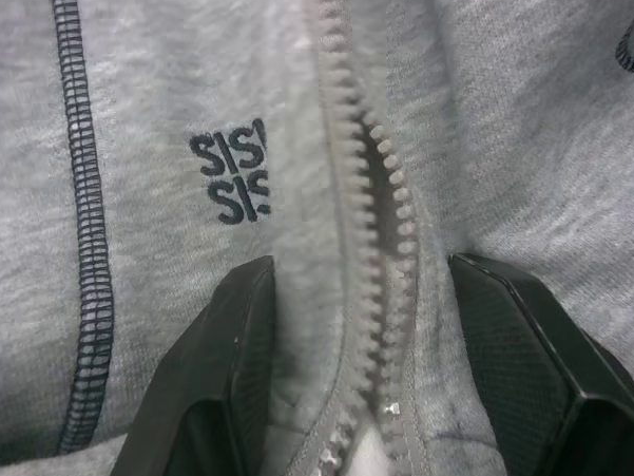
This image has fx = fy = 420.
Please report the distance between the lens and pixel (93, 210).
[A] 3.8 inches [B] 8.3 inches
[A] 3.8 inches
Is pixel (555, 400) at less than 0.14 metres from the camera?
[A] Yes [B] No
[A] Yes
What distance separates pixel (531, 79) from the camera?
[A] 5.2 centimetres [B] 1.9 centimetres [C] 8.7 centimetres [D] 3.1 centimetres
[C] 8.7 centimetres
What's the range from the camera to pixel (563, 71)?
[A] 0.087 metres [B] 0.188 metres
[A] 0.087 metres
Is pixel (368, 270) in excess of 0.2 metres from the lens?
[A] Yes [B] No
[B] No
